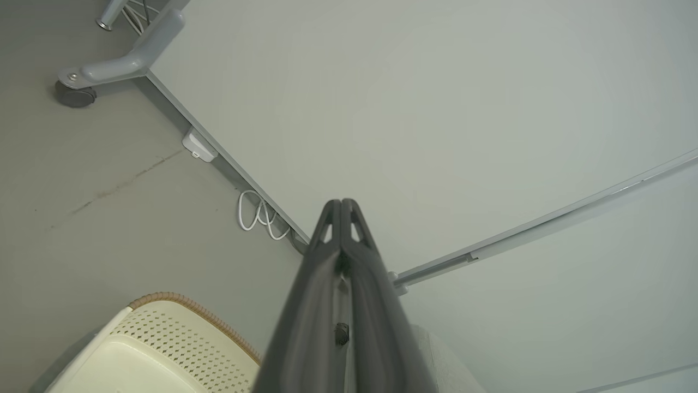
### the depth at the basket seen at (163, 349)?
Its depth is about 43.7 centimeters.

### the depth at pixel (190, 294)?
Its depth is about 55.1 centimeters.

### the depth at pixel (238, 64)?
Its depth is about 62.3 centimeters.

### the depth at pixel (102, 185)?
Its depth is about 50.3 centimeters.

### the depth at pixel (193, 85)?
Its depth is about 65.5 centimeters.

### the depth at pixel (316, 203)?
Its depth is about 80.6 centimeters.

